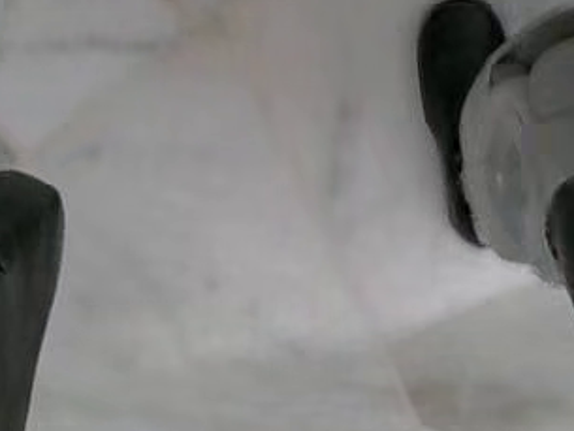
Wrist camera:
I'd like the distance from the camera to point [300, 46].
Answer:
60 centimeters or so.
Need depth of point [256, 351] from the camera.
Answer:
It's 68 centimeters away.
What's the depth to point [262, 21]?
Answer:
Looks like 60 centimeters.
i need the depth for point [364, 409]
Answer:
Roughly 68 centimeters from the viewpoint.
